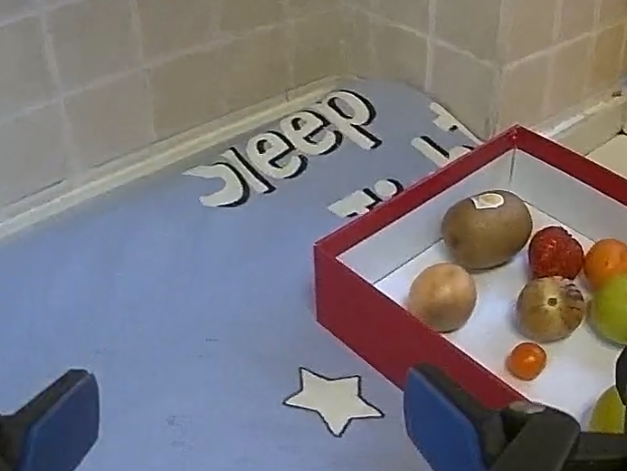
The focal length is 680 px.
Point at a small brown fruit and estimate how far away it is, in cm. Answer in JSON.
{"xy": [441, 295], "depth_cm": 42.1}
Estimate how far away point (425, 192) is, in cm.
46.9
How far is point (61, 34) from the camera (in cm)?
49.0
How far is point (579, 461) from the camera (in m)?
0.086
